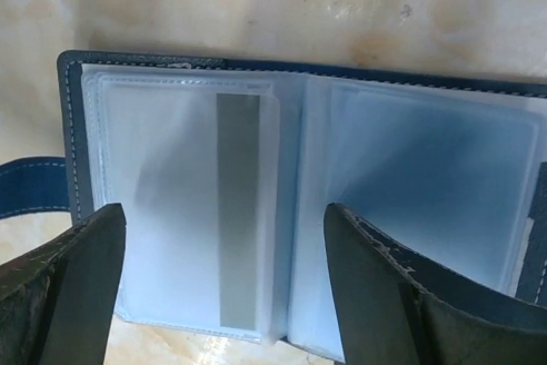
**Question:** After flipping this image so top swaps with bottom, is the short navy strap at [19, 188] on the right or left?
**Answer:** left

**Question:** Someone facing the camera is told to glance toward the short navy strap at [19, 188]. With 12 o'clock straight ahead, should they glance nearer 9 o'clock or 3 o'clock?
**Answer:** 3 o'clock

